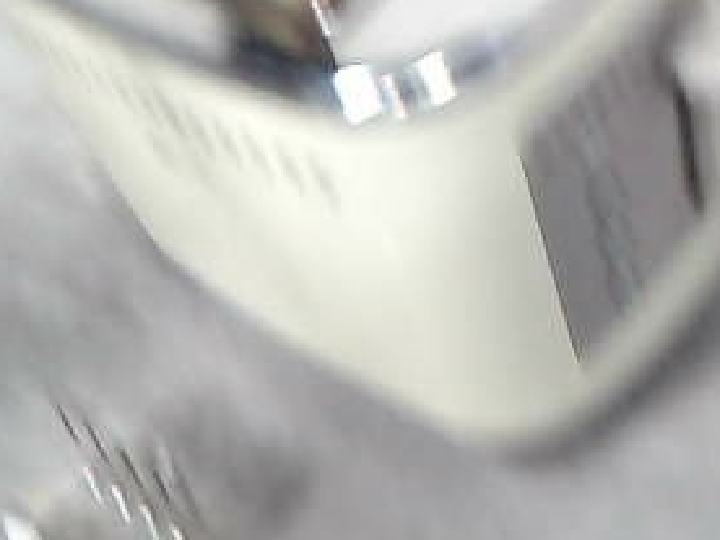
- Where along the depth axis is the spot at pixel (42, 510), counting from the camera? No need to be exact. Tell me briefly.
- Estimated at 0.49 meters.
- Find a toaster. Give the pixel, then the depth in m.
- (440, 172), 0.32 meters
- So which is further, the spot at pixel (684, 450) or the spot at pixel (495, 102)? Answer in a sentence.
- It's the spot at pixel (684, 450).
